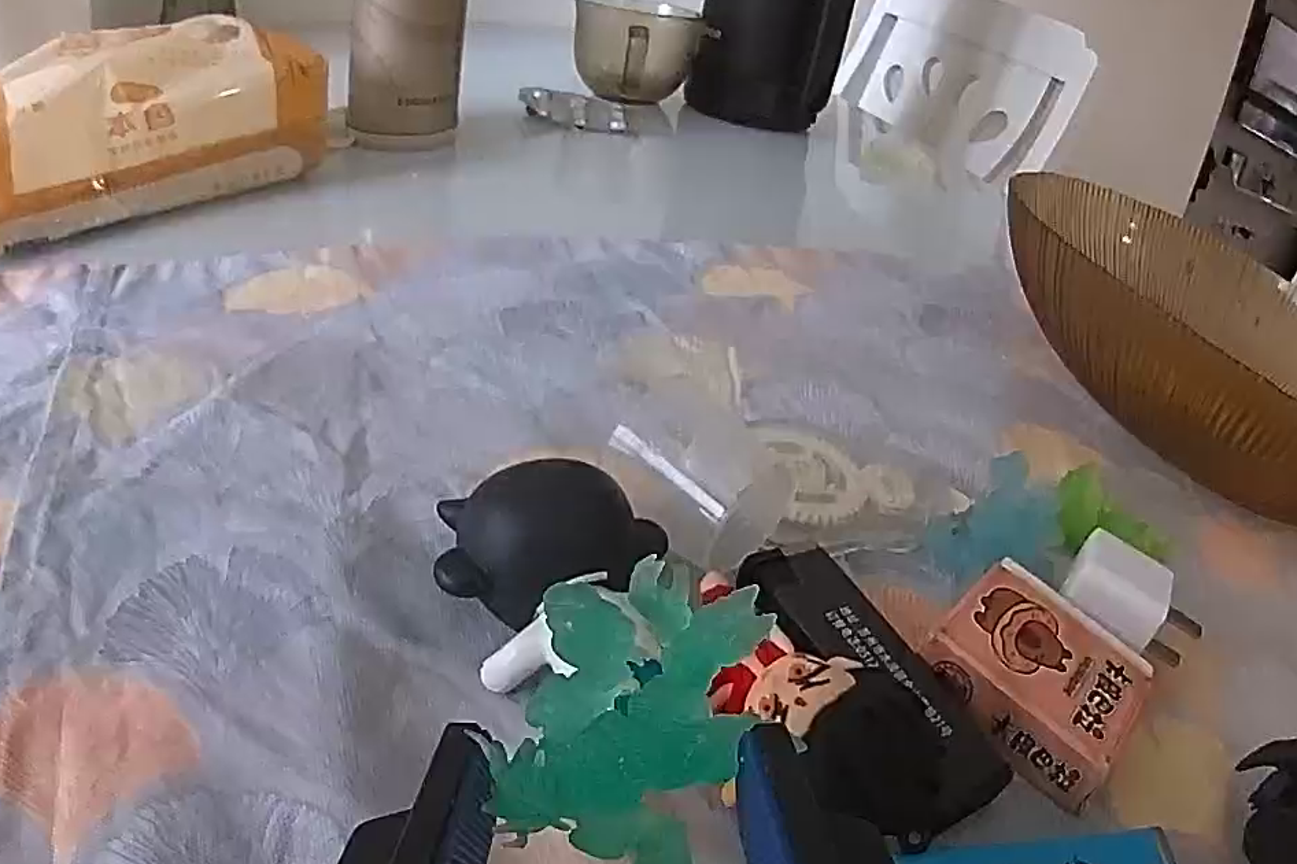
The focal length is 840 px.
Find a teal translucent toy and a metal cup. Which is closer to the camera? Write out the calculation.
Teal translucent toy: at (621, 726), depth ~ 12.3 cm
Metal cup: at (629, 51), depth ~ 56.7 cm
Depths: 12.3 < 56.7
Answer: teal translucent toy
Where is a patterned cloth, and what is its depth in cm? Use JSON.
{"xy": [51, 613], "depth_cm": 16.6}
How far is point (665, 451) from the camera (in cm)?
19.9
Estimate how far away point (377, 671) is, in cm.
17.4
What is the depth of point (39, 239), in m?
0.306
